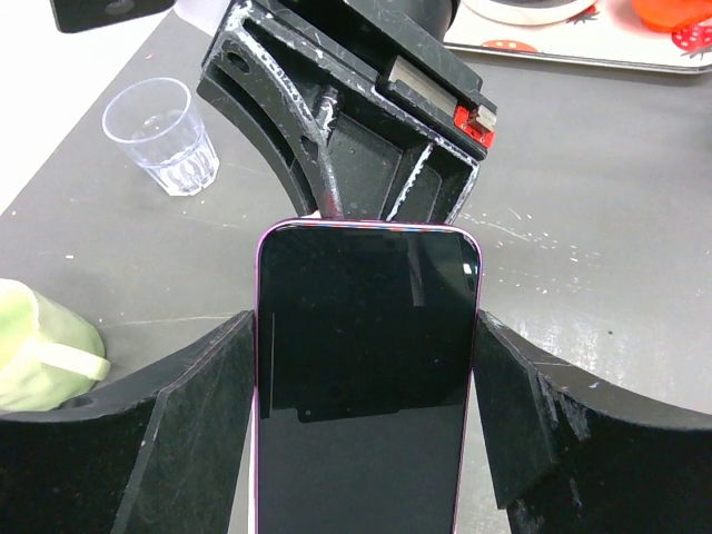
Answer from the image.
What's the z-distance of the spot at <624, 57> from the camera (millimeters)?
I'd estimate 473 millimeters.
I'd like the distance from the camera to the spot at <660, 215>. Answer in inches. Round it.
I'd say 15 inches.
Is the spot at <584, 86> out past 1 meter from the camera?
No.
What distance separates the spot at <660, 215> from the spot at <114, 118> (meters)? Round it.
My estimate is 0.51 meters.
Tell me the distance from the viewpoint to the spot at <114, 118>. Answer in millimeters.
The depth is 403 millimeters.
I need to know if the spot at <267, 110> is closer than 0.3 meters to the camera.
Yes.
